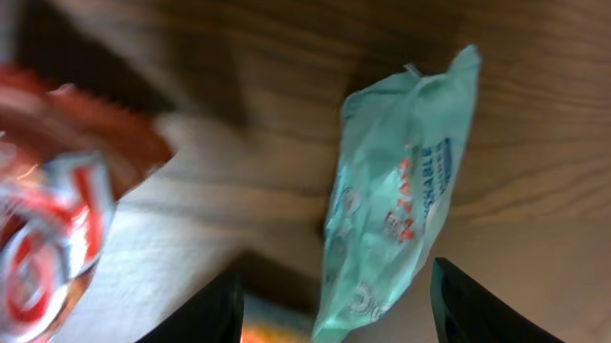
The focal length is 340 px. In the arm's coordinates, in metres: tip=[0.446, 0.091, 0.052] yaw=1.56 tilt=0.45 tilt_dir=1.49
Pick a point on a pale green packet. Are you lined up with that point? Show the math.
Pale green packet: pixel (407, 115)
Going straight down, the gripper lands at: (268, 194)
Error right in the image ≈ 0.046 m
Error up in the image ≈ 0.037 m
Image right, in the arm's axes = (cos(yaw), sin(yaw)) = (cos(1.56), sin(1.56)) = (0.011, 1.000)
Image up, in the arm's axes = (-sin(yaw), cos(yaw)) = (-1.000, 0.011)
Move = error right * image right + error up * image up = 0.046 * (0.011, 1.000) + 0.037 * (-1.000, 0.011) = (-0.036, 0.046) m
Target = tip + move = (0.446, 0.091) + (-0.036, 0.046) = (0.410, 0.137) m
Distance to move = sqrt((-0.036)^2 + 0.046^2) = 0.058 m
Lined up (within 0.02 m)? 0.058 >= 0.02, so no
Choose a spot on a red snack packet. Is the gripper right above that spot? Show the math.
Red snack packet: pixel (81, 149)
Going straight down, the gripper lands at: (268, 194)
Error right in the image ≈ -0.053 m
Error up in the image ≈ 0.040 m
Image right, in the arm's axes = (cos(yaw), sin(yaw)) = (cos(1.56), sin(1.56)) = (0.011, 1.000)
Image up, in the arm's axes = (-sin(yaw), cos(yaw)) = (-1.000, 0.011)
Move = error right * image right + error up * image up = -0.053 * (0.011, 1.000) + 0.040 * (-1.000, 0.011) = (-0.041, -0.053) m
Target = tip + move = (0.446, 0.091) + (-0.041, -0.053) = (0.405, 0.038) m
Distance to move = sqrt((-0.041)^2 + (-0.053)^2) = 0.067 m
Lined up (within 0.02 m)? 0.067 >= 0.02, so no
